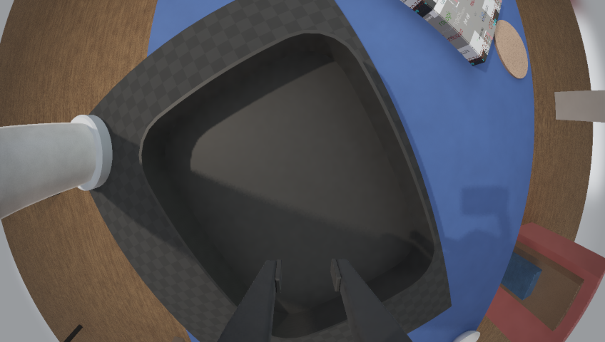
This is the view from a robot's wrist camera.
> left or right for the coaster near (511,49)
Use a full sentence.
In this image, the coaster near (511,49) sits on the gripper's right.
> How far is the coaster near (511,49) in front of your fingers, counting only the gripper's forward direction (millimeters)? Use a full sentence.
Depth-wise, along the approach, the coaster near (511,49) lies in front of the fingers by 119 mm.
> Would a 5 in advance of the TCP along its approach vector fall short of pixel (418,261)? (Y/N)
N
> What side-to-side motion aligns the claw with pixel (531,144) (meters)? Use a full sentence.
I need to move sideways to line up with pixel (531,144), and the move is 0.362 m to the right.
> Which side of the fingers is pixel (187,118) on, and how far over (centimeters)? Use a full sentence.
With respect to the gripper tips, the lateral displacement of pixel (187,118) is 10.5 cm to the left.
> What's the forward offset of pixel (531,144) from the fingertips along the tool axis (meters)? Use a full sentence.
The along-axis distance from the fingertips to pixel (531,144) works out to 0.120 m.
